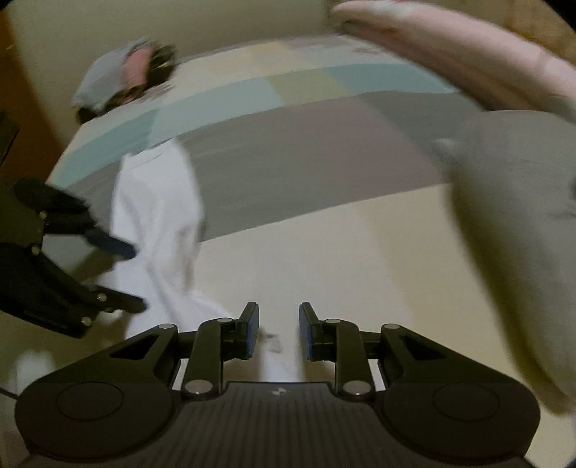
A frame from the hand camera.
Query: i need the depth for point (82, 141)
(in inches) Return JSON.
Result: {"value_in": 18.6}
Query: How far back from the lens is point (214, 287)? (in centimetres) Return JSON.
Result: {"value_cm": 21.3}
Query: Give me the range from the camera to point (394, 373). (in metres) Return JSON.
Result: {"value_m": 0.069}
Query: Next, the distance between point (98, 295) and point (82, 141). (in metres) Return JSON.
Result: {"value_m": 0.525}
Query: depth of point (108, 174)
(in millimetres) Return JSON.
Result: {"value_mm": 343}
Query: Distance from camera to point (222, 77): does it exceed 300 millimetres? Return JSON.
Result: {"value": true}
